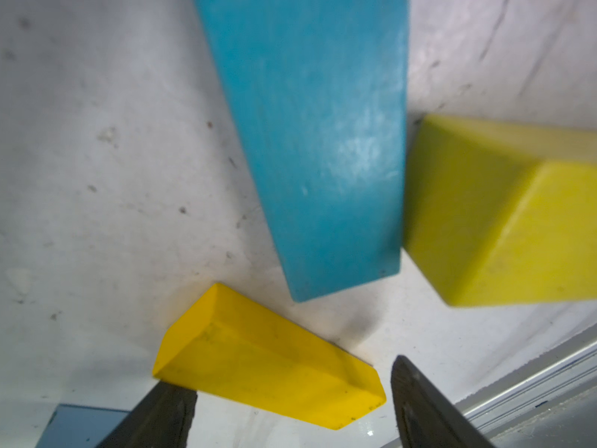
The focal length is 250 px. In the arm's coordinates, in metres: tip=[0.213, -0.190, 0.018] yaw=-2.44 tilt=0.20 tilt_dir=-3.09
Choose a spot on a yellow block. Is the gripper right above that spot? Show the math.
Yellow block: at (258, 360)
Spot straight below the gripper: (286, 366)
Gap right in the image ≈ -0.009 m
Gap up in the image ≈ 0.025 m
Image right, in the arm's axes = (cos(yaw), sin(yaw)) = (cos(-2.44), sin(-2.44)) = (-0.764, -0.645)
Image up, in the arm's axes = (-sin(yaw), cos(yaw)) = (0.645, -0.764)
Move = gap right × image right + gap up × image up = -0.009 × (-0.764, -0.645) + 0.025 × (0.645, -0.764) = (0.023, -0.013) m
Target = tip + move = (0.213, -0.190) + (0.023, -0.013) = (0.236, -0.203) m
Length of the move = √(0.023² + (-0.013)²) = 0.026 m
Lined up (within 0.02 m)? 0.026 ≥ 0.02, so no
